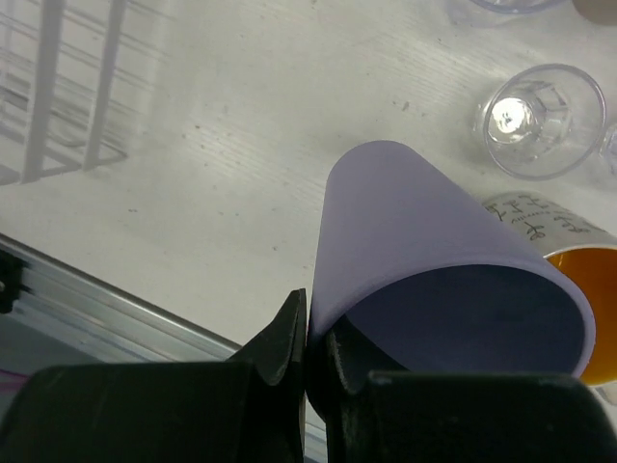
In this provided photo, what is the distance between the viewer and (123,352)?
0.401 metres

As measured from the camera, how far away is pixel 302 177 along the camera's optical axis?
313 mm

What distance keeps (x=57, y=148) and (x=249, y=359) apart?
35.7 centimetres

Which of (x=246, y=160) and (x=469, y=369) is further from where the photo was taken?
(x=246, y=160)

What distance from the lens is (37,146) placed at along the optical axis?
0.235m

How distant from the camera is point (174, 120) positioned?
12.40 inches

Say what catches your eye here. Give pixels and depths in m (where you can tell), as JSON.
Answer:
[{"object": "lavender cup", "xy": [424, 222], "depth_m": 0.110}, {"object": "clear glass", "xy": [540, 121]}]

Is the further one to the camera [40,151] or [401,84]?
[401,84]

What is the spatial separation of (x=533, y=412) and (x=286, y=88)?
294 millimetres

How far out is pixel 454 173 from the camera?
0.959 feet

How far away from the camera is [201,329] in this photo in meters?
0.380

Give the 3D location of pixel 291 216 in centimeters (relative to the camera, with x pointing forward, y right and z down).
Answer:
(32.6, -2.1, -1.8)

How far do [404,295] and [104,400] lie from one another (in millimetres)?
143

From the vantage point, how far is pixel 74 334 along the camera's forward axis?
406 mm

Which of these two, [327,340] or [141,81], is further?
[141,81]

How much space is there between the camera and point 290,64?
0.286 meters

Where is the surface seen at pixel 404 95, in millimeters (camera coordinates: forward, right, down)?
(280, 65, -105)

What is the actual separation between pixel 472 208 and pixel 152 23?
0.960ft
